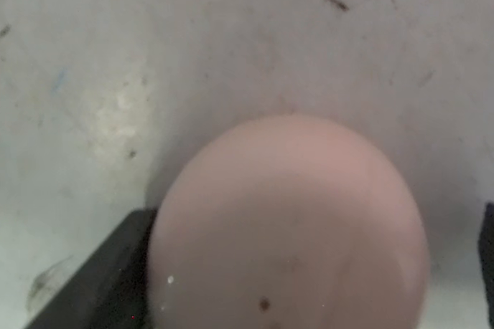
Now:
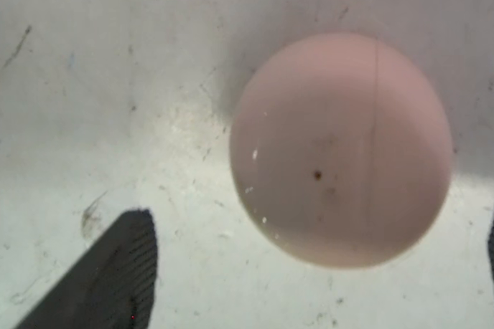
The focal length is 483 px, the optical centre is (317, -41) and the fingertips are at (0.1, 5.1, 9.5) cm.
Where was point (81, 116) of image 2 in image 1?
[57, 154]
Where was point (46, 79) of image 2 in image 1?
[17, 99]
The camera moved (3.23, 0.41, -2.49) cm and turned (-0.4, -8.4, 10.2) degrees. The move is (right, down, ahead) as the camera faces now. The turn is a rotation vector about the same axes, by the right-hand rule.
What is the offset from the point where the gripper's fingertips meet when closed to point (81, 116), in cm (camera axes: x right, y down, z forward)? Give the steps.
Same point in image 1: (57, 154)
Lens distortion: small
Without the rotation = (57, 154) rotated by (0.4, 8.4, -10.2) degrees = (177, 173)
Disparity in x = 177 − 81 = 96 px
Pixels from centre = 177 − 317 = -140 px
Depth = (focal length × move right − pixels from centre × move ahead) ÷ disparity = (483 × 3.23 − (-140) × (-2.49)) ÷ 96 = (1560.09 − 348.6) ÷ 96 = 1211.49 ÷ 96 = 12.6 cm
Right of the camera ≈ -6.2 cm
Down from the camera ≈ 3.8 cm
From the fingertips = (right, down, depth) − fingertips = (-6.2, 3.8, 12.6) − (0.1, 5.1, 9.5) = (-6.3, -1.3, 3.1) cm
Between the fingers? no
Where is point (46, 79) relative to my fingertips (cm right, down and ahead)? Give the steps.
Same point in image 1: (17, 99)
Lens distortion: small
Without the rotation = (17, 99) rotated by (0.4, 8.4, -10.2) degrees = (134, 127)
Disparity in x = 134 − 46 = 88 px
Pixels from centre = 134 − 317 = -183 px
Depth = (focal length × move right − pixels from centre × move ahead) ÷ disparity = (483 × 3.23 − (-183) × (-2.49)) ÷ 88 = (1560.09 − 455.67) ÷ 88 = 1104.42 ÷ 88 = 12.6 cm
Right of the camera ≈ -7.1 cm
Down from the camera ≈ 2.9 cm
From the fingertips = (right, down, depth) − fingertips = (-7.1, 2.9, 12.6) − (0.1, 5.1, 9.5) = (-7.2, -2.2, 3.1) cm
Between the fingers? no
